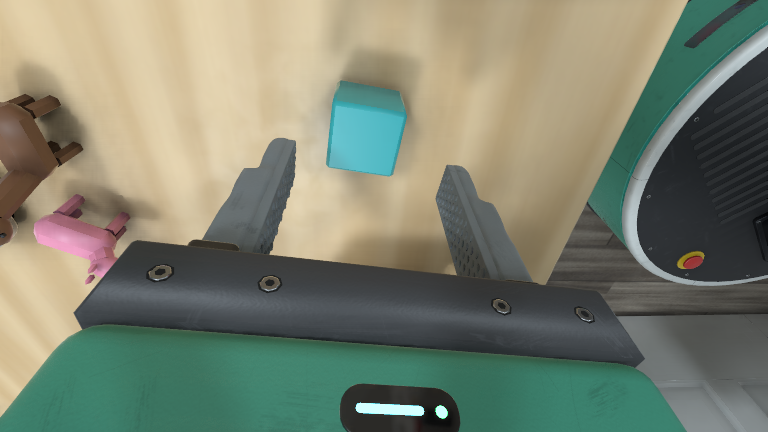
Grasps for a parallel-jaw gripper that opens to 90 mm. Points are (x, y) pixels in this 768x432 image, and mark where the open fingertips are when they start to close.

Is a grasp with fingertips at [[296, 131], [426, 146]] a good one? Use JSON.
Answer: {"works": true}

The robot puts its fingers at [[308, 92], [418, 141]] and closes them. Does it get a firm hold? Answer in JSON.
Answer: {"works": true}

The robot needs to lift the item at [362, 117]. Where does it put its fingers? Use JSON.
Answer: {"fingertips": [[314, 112], [414, 129]]}

